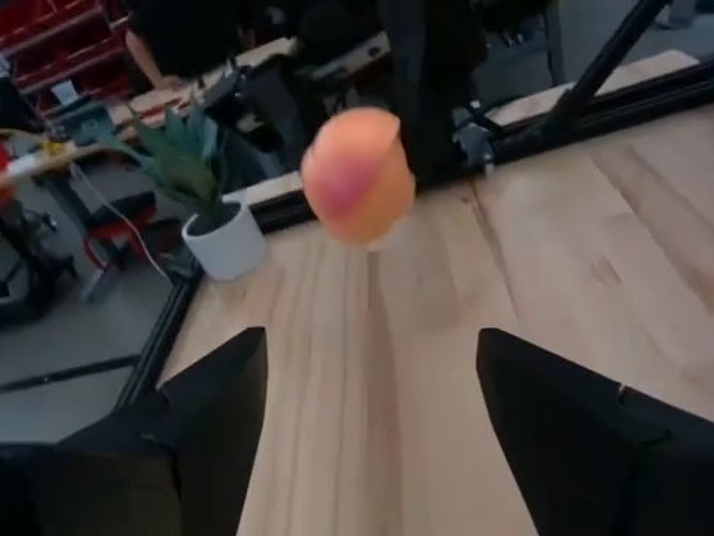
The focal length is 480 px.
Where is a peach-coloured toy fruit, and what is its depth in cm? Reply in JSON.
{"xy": [354, 170], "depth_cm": 18.8}
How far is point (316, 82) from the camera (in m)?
0.255
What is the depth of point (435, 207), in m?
0.611
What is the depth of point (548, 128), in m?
0.602
